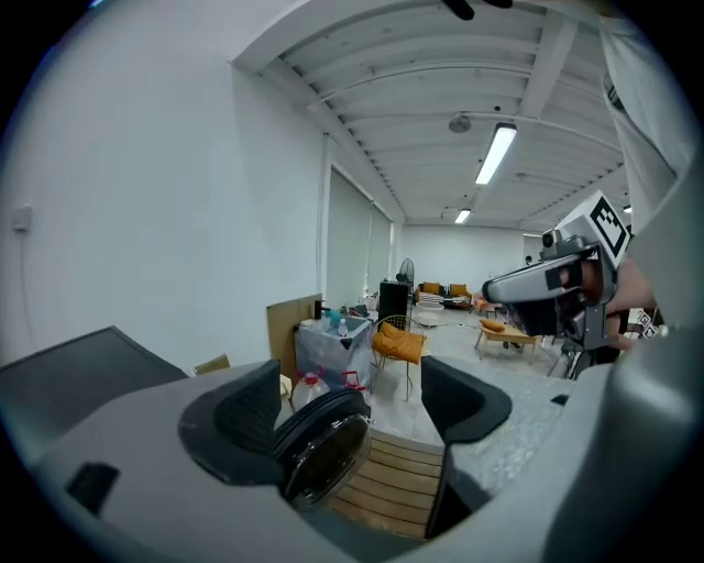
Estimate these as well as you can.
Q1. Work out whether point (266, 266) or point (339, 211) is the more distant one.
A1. point (339, 211)

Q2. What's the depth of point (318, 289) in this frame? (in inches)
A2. about 65.2 inches

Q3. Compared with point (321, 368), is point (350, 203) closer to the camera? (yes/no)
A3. no

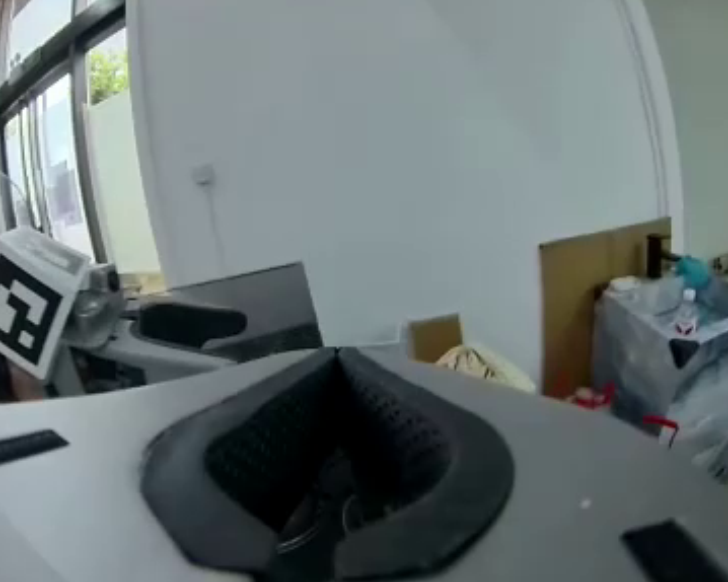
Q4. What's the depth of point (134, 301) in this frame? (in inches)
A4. about 8.7 inches

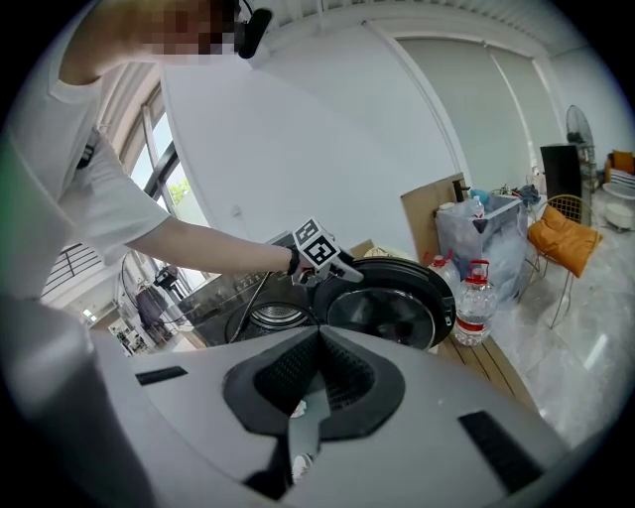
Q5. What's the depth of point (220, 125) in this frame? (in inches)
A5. about 39.8 inches

